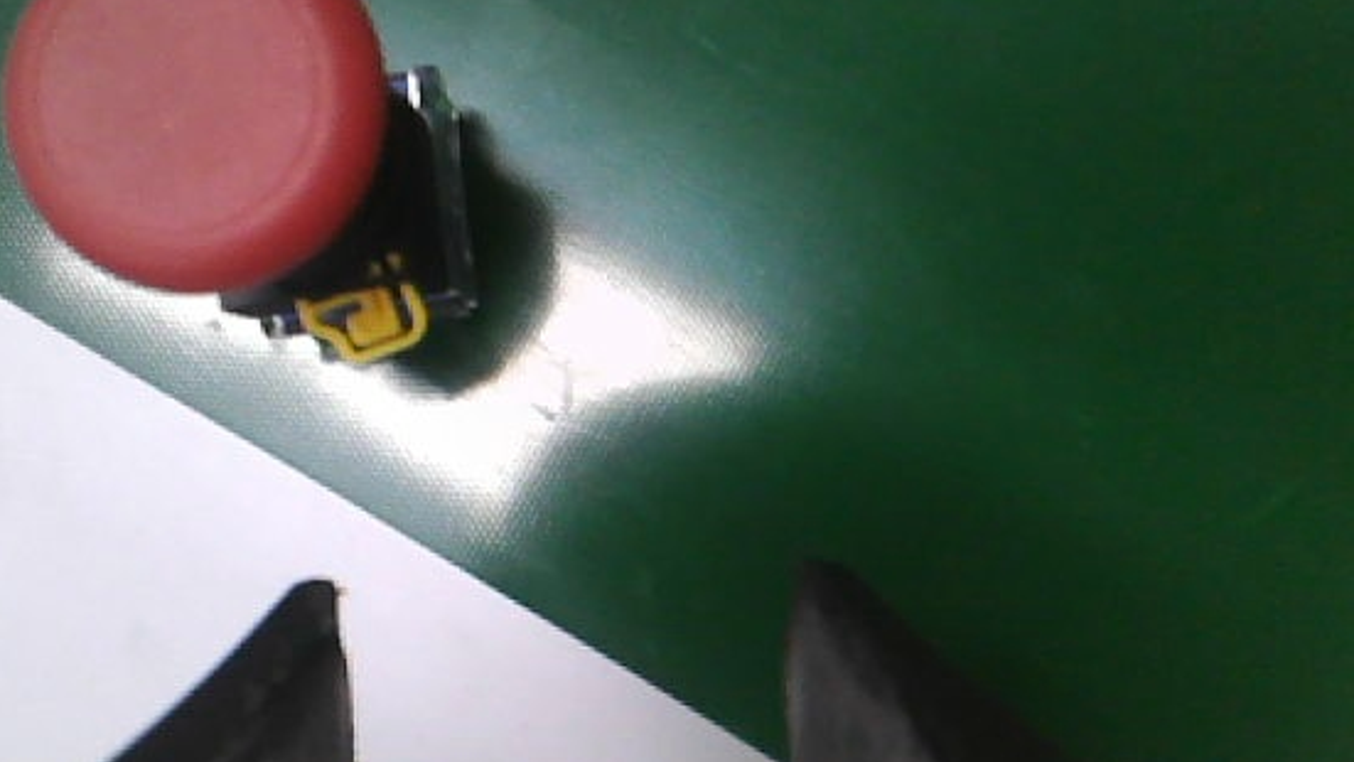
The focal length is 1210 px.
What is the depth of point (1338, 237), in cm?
17.5
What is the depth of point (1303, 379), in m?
0.175
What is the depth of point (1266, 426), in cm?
17.5
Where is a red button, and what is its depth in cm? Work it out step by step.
Pixel: (192, 70)
Endpoints: (6, 100), (384, 100)
Size in the image = 384 − 6 = 378 px
Physical size ≈ 3.3 cm
Depth = focal length × physical size ÷ size in the image = 1210 × 3.3 ÷ 378 = 10.6 cm
